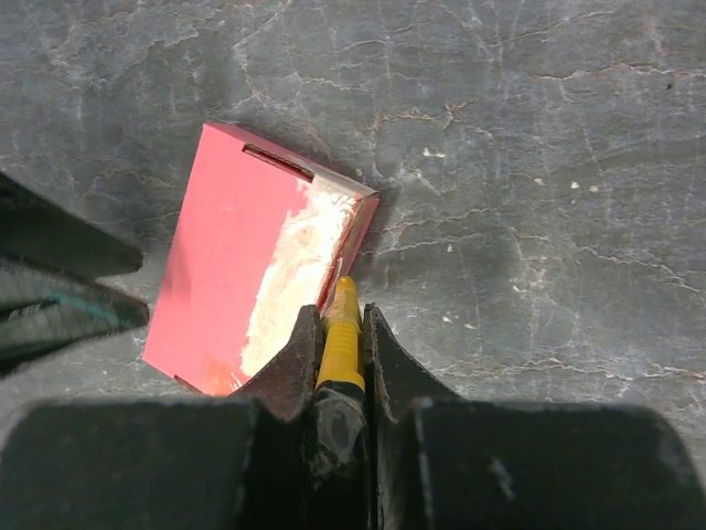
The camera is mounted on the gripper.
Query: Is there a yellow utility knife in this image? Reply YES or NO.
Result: YES
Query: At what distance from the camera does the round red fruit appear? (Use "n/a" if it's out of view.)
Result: n/a
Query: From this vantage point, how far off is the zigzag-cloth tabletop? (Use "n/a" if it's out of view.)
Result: n/a
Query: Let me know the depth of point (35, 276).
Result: approx. 0.159 m
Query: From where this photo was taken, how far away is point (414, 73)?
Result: approx. 0.181 m
